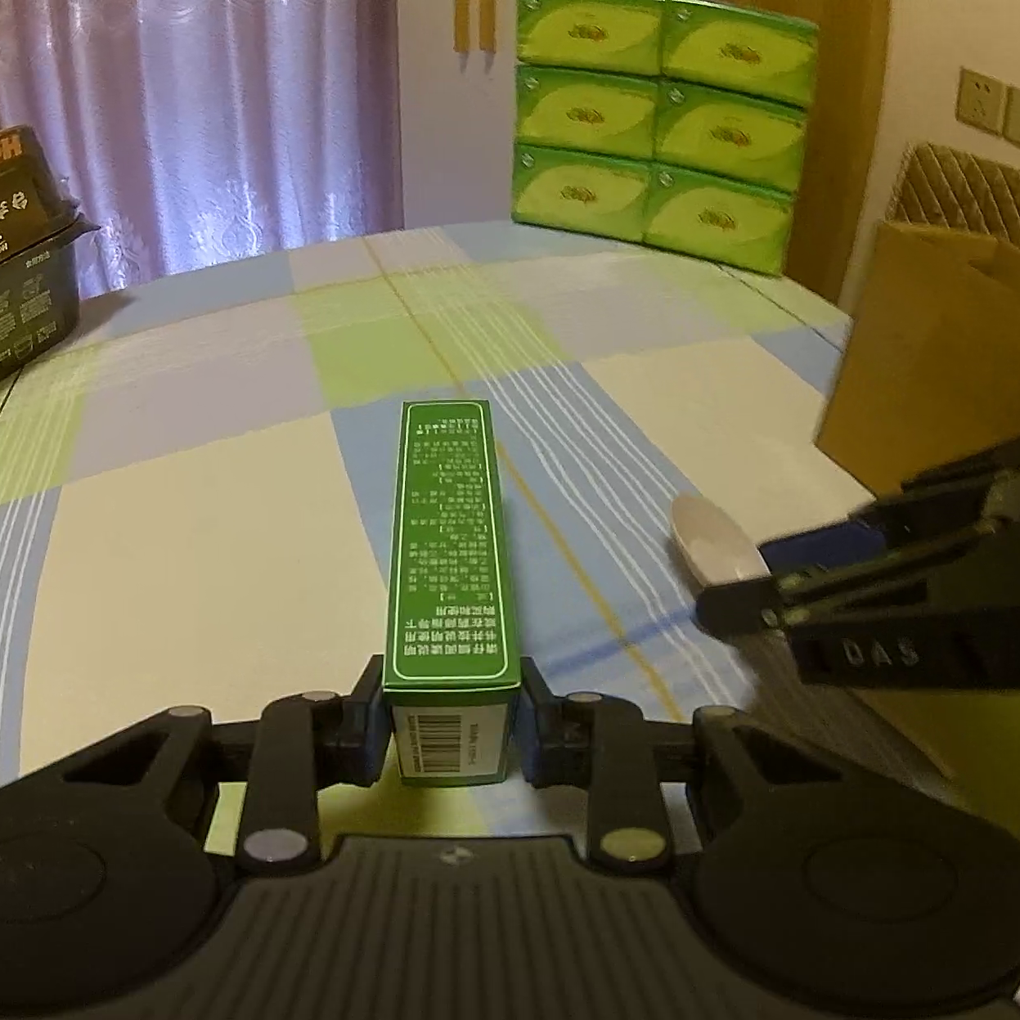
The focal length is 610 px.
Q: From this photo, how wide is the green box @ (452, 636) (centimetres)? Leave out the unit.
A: 2.8
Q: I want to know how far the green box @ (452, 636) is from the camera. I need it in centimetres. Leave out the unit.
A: 13.0
